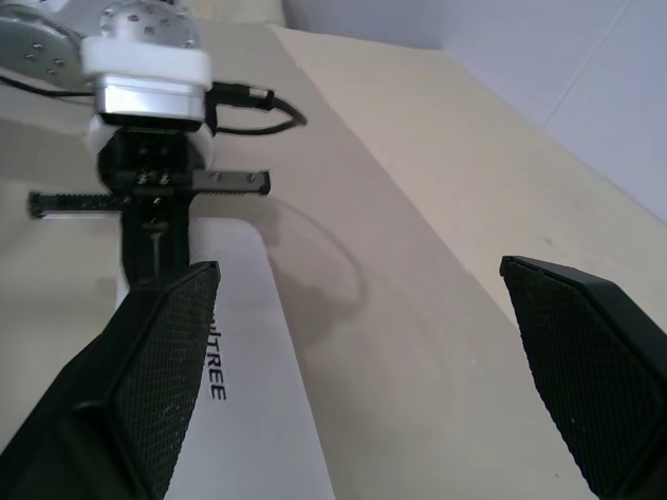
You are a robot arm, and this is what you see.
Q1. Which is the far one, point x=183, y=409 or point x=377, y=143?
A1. point x=377, y=143

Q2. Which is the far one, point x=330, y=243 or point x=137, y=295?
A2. point x=330, y=243

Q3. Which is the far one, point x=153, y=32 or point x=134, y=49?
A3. point x=153, y=32

